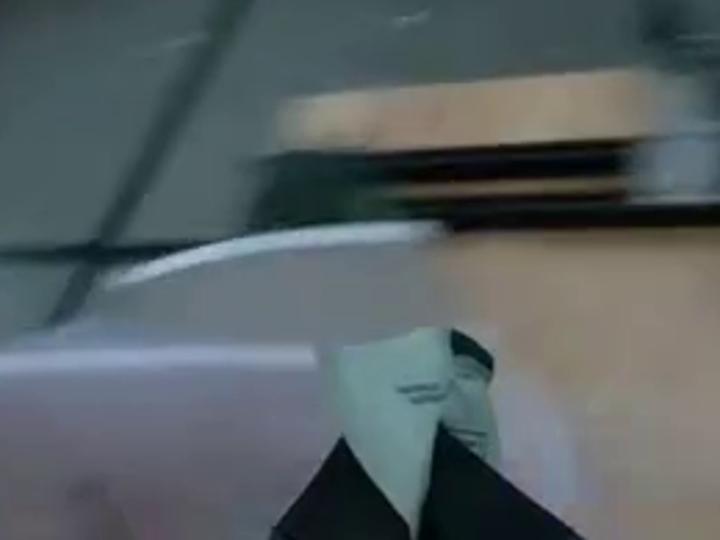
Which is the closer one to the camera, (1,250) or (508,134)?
(508,134)

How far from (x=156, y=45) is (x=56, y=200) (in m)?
0.692

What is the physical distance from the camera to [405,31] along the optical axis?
8.059 feet

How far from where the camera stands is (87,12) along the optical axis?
10.149 ft

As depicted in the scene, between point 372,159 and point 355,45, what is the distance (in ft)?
6.021

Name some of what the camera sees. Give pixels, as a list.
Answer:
- small pale printed wrapper [402,389]

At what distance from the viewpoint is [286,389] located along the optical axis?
0.242 metres

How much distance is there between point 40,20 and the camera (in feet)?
10.329

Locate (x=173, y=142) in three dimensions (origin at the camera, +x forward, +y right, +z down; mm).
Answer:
(2399, -502, -339)

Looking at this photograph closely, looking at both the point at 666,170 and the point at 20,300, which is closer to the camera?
the point at 666,170

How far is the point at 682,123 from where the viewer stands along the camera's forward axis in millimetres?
640

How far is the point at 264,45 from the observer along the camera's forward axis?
2611 mm

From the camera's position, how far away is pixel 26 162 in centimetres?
253.1

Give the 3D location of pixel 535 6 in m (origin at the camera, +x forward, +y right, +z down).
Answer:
(2.366, 0.453, -0.680)

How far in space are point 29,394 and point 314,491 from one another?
0.658 ft

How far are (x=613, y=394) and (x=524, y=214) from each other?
0.531 feet

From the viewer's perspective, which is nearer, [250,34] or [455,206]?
[455,206]

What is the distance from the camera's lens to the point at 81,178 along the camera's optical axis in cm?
239.9
